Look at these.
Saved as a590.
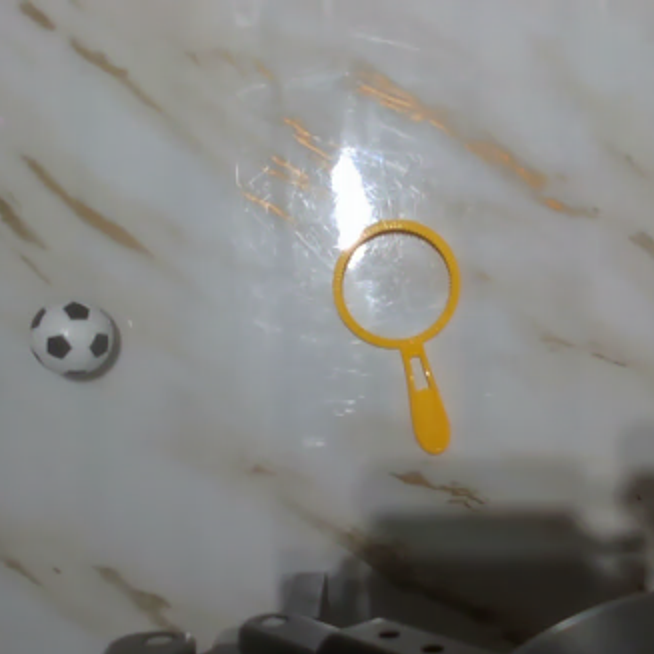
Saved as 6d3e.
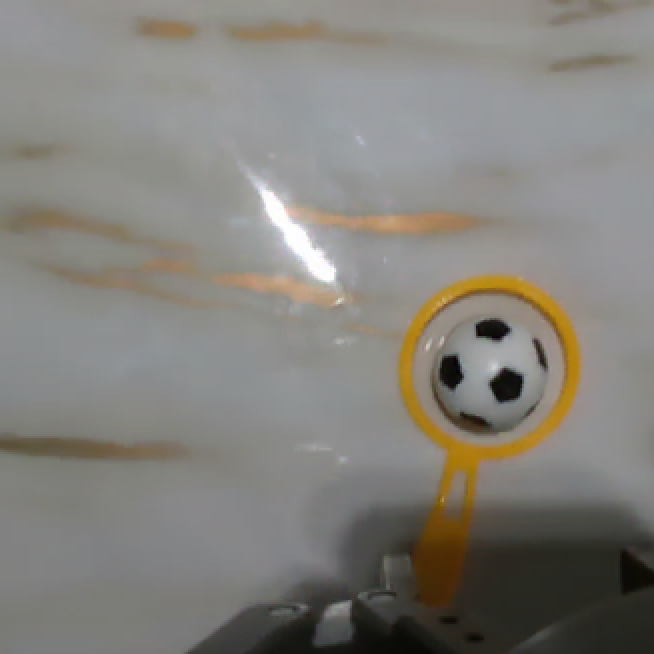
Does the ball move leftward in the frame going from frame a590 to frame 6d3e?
No.

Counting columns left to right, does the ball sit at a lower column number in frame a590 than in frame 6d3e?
Yes.

